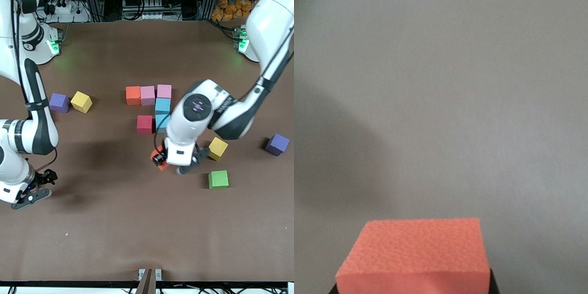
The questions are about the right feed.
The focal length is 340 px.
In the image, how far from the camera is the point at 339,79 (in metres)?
0.276

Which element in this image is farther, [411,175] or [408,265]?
[411,175]

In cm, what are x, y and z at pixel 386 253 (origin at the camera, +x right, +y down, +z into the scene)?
(-2.2, 4.4, 13.7)

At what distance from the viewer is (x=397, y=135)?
11.45 inches

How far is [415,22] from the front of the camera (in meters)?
0.277

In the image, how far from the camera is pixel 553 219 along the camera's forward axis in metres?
0.327

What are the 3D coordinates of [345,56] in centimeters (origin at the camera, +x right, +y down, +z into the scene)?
(-7.7, -7.2, 27.4)

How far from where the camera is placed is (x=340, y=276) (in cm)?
12.3

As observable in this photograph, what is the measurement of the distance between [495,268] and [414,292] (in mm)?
225

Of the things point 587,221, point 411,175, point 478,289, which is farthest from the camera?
point 587,221

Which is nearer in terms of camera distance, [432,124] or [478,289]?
[478,289]

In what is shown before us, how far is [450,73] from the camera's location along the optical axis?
28.8cm

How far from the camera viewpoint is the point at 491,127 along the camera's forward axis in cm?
30.2

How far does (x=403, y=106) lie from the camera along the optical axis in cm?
28.8

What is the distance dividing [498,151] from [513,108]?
41 millimetres

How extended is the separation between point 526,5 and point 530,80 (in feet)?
0.203

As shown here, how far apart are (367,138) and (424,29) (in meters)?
0.101

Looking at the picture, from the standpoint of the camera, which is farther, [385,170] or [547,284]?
[547,284]

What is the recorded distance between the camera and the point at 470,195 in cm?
31.0

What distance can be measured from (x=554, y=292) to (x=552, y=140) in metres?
0.163

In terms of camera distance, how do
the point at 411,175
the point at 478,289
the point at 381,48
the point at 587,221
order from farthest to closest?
the point at 587,221 > the point at 411,175 > the point at 381,48 > the point at 478,289

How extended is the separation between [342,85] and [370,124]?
38 mm

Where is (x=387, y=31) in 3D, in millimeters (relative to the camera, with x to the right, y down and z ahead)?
(-43, -93, 275)
